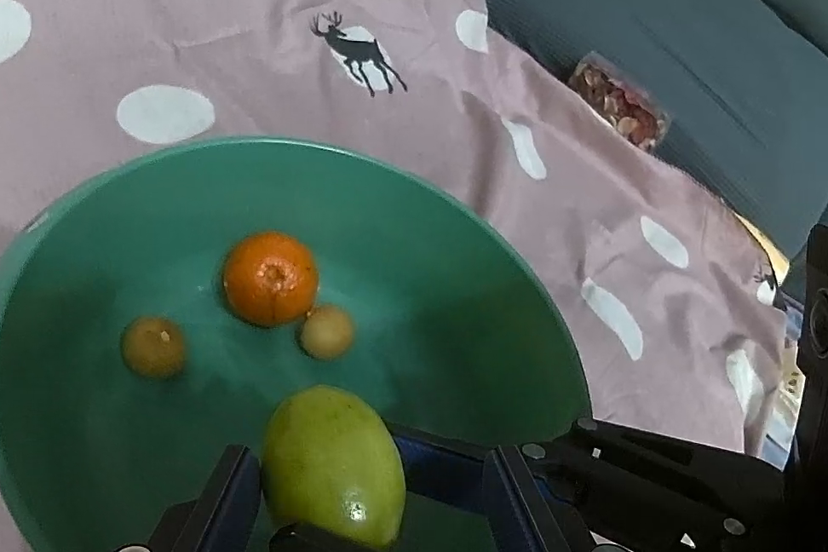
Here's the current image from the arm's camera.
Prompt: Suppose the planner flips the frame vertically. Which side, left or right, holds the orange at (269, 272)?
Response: Left.

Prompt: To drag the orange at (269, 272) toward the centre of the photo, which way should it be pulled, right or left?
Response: Right.

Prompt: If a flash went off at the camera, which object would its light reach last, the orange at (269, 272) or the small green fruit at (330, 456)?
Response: The orange.

